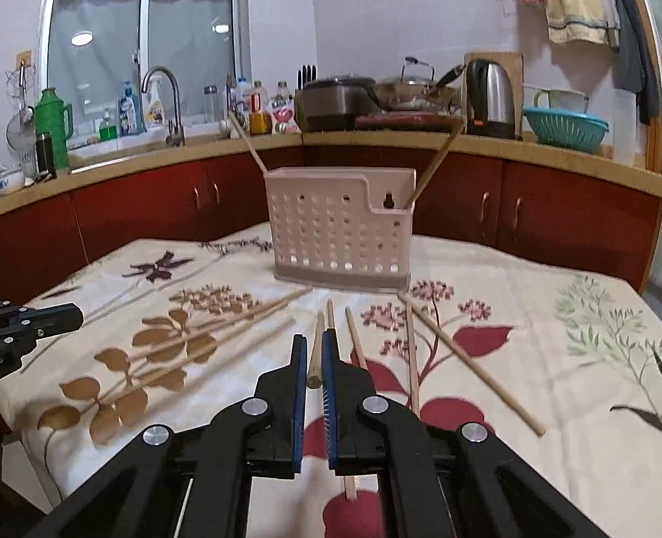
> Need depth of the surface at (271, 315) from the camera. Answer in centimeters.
~36.1cm
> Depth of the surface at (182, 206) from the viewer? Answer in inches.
~33.5in
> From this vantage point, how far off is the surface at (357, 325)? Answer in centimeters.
~33.9cm
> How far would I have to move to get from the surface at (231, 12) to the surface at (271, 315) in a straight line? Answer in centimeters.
~185.0cm
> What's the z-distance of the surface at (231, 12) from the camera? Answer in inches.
~51.6in
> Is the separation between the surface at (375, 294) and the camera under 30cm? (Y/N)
N
